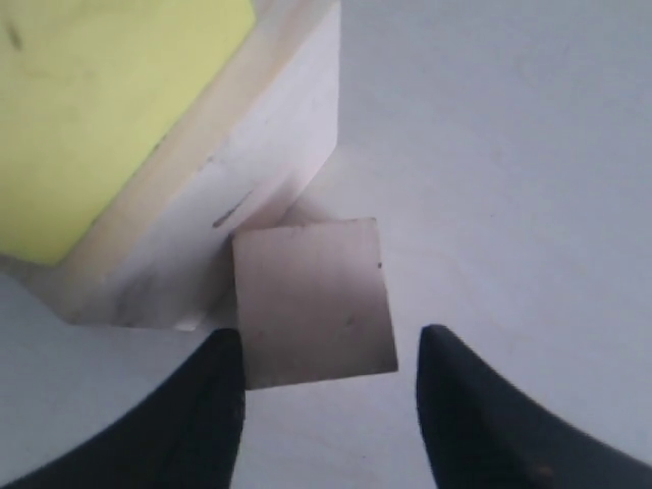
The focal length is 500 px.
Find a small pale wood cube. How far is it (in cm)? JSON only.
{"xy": [313, 310], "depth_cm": 12.6}
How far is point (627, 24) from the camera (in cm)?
18.6
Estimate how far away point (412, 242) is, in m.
0.170
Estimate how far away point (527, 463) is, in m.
0.066
